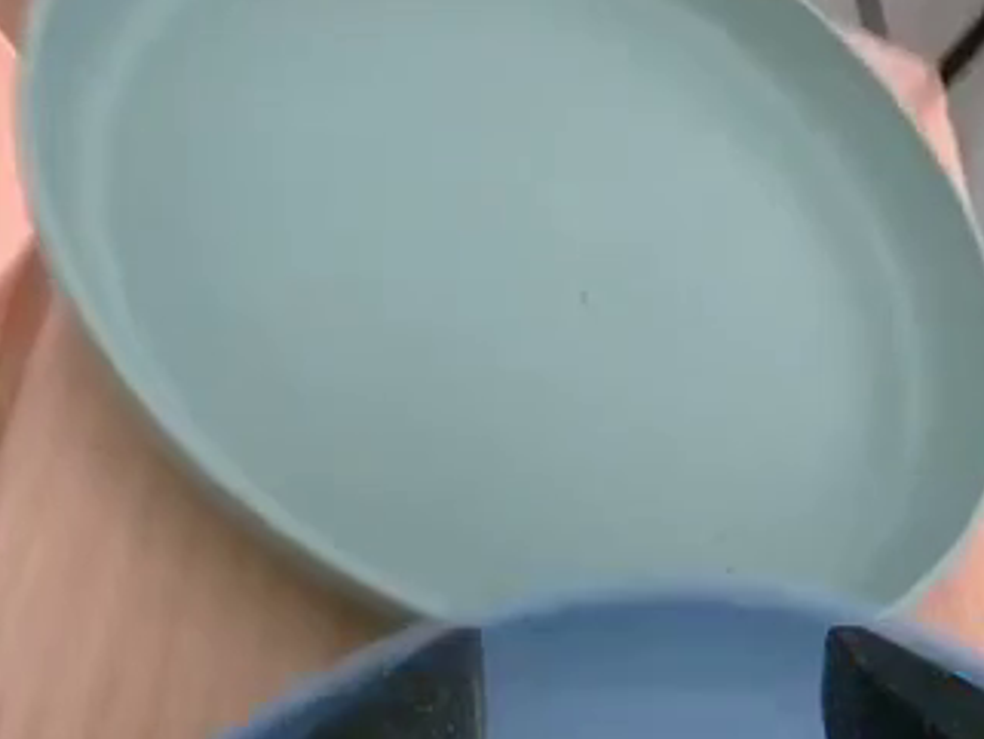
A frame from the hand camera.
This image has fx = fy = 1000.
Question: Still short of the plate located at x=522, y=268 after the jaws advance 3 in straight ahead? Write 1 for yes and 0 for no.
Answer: 1

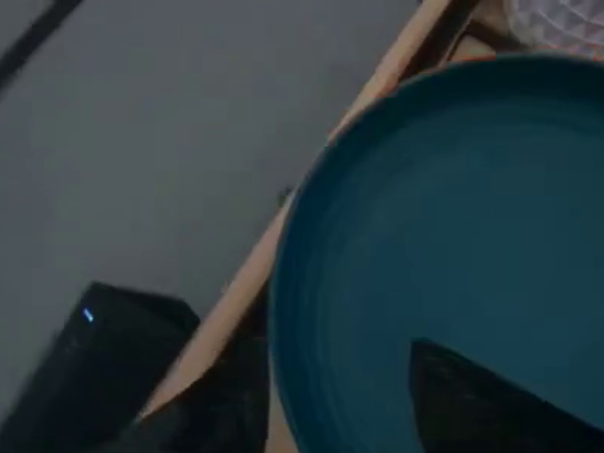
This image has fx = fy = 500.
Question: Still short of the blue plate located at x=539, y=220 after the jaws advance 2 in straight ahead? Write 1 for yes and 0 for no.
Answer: 1

